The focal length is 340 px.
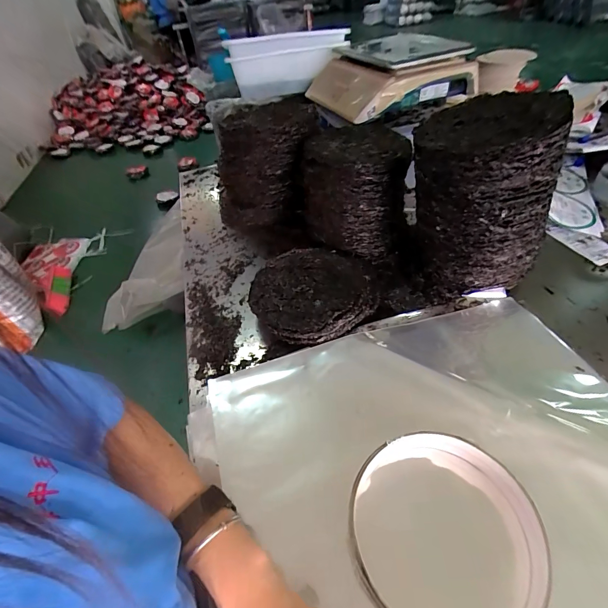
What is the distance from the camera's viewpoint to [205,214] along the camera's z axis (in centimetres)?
94.4

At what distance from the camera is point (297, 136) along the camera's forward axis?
680 millimetres

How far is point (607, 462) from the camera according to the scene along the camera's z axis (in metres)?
0.391

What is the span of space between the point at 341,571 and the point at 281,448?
14.7 cm

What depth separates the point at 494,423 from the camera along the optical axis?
432mm

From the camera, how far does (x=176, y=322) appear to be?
1.561 m

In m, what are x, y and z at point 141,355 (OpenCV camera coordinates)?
(-0.731, 0.234, 1.543)

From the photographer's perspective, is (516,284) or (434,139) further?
(516,284)

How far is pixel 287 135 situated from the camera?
67.3 cm

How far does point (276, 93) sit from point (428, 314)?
926mm

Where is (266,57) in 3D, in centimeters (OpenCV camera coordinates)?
(-11.2, -73.6, 102.4)

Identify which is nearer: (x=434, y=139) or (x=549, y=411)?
(x=549, y=411)

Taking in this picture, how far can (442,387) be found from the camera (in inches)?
18.37

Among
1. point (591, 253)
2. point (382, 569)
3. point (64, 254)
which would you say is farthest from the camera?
point (64, 254)

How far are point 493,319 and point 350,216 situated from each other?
12.38 inches

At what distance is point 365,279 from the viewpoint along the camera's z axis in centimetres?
60.7

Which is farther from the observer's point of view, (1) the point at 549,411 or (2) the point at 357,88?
(2) the point at 357,88

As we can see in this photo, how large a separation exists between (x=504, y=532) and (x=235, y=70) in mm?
1304

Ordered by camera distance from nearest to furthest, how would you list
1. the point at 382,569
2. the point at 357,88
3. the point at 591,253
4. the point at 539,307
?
the point at 382,569, the point at 539,307, the point at 591,253, the point at 357,88

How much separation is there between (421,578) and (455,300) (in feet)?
1.346

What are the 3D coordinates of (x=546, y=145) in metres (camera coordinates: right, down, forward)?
(0.304, -0.199, 0.428)

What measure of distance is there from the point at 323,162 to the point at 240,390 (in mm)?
413

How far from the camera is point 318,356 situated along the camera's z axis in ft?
1.746
